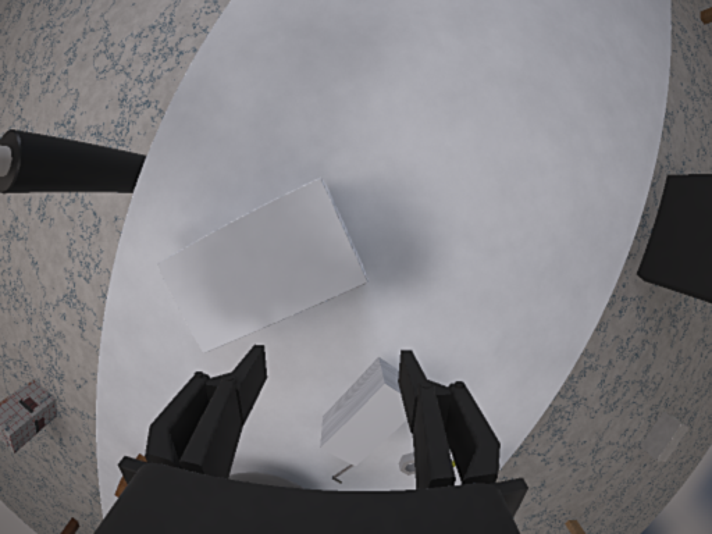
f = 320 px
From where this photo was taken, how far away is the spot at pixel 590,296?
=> 31.7 cm.
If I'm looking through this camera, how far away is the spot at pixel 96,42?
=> 85.5 cm.
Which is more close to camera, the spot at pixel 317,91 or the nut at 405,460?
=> The spot at pixel 317,91.
